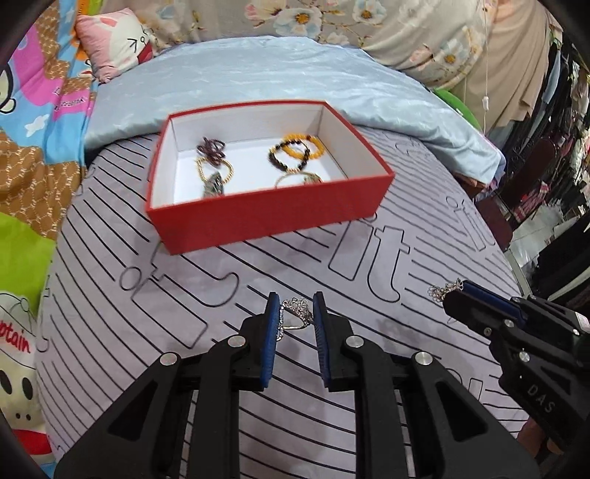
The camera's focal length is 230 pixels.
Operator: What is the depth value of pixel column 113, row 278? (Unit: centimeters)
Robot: Somewhere near 17.0 cm.
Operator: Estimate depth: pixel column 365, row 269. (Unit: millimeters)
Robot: It's 218 mm away.
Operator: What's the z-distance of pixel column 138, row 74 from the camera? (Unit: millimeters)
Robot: Depth: 432 mm.
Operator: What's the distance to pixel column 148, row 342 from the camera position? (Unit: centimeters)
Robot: Its depth is about 14.8 cm.
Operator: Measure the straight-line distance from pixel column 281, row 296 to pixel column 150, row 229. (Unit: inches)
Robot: My estimate is 6.2 in.
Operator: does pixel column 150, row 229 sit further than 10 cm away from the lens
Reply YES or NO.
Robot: YES
